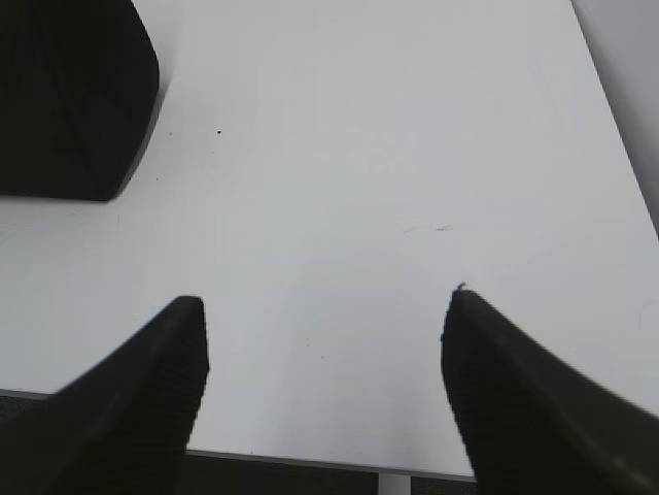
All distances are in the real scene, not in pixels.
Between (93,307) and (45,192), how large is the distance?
0.112 m

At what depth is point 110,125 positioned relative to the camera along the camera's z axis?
0.407m

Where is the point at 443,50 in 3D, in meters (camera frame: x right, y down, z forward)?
(0.124, -0.199, 0.566)

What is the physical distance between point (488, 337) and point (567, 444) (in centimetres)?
3.0

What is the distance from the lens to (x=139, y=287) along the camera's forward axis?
38.1cm

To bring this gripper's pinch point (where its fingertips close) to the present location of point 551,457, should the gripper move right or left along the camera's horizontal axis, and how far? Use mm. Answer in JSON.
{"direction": "right", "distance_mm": 32}

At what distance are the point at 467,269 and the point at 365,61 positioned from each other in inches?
10.51

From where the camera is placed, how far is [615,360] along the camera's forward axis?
0.369 meters

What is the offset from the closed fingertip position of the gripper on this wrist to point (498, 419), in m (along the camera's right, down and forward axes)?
(0.031, 0.008, -0.031)

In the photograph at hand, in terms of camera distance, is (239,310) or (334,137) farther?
(334,137)

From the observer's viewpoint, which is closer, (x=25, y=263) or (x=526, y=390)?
(x=526, y=390)

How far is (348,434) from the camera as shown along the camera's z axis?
330mm

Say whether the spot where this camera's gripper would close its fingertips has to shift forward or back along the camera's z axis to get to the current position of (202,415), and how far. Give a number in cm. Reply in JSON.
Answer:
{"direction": "forward", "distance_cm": 21.1}

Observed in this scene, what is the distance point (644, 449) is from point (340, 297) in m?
0.325

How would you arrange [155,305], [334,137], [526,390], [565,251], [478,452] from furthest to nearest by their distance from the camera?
1. [334,137]
2. [565,251]
3. [155,305]
4. [478,452]
5. [526,390]

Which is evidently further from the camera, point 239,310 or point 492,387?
point 239,310

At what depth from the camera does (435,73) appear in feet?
1.779

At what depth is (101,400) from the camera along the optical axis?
7.6cm

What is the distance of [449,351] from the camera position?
0.116m

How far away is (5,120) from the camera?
0.354 m

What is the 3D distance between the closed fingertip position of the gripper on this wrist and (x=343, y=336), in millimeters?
252

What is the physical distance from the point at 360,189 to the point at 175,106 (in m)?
0.201

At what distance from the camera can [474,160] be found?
0.474 m

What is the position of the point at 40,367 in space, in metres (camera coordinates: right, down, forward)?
(-0.196, 0.093, 0.343)

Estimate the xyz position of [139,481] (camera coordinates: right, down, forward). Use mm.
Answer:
(-30, 40, 81)

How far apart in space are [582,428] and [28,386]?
36.4 cm

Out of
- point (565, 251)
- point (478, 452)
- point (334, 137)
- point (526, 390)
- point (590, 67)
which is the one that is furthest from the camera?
point (590, 67)
